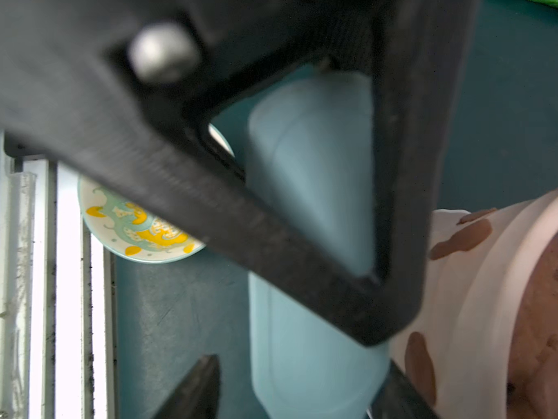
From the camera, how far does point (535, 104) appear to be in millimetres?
349

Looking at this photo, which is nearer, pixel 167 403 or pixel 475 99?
pixel 167 403

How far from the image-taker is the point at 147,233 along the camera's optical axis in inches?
10.10

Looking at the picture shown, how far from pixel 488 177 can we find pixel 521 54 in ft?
0.609

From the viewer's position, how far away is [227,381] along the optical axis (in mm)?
247

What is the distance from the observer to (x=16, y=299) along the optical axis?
25.4cm

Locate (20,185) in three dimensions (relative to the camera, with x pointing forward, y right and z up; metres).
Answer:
(0.278, -0.256, 0.021)

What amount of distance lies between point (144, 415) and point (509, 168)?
0.410 meters

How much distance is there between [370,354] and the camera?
7.1cm

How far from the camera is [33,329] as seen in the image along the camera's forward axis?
24.9 cm

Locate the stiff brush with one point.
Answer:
(312, 338)

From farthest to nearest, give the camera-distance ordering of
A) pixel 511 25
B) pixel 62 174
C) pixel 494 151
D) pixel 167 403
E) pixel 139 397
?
pixel 511 25 → pixel 494 151 → pixel 62 174 → pixel 139 397 → pixel 167 403

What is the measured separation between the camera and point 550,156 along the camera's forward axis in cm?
33.2

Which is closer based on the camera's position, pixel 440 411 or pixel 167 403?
pixel 167 403

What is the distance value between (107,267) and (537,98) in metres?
0.538

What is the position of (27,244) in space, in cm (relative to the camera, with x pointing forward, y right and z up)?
(26.6, -24.1, -3.2)

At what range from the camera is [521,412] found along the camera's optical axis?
0.489ft

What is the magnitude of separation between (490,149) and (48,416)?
0.513 m
